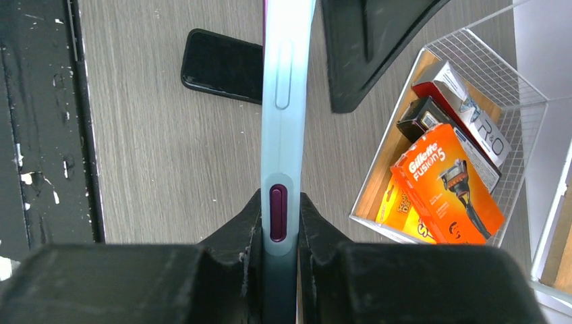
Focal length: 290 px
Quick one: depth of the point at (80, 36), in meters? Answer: Around 0.329 metres.
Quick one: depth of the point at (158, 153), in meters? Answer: Around 0.355 metres.
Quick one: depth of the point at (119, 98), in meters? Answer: Around 0.341 metres.
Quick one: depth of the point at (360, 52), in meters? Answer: Around 0.160 metres.
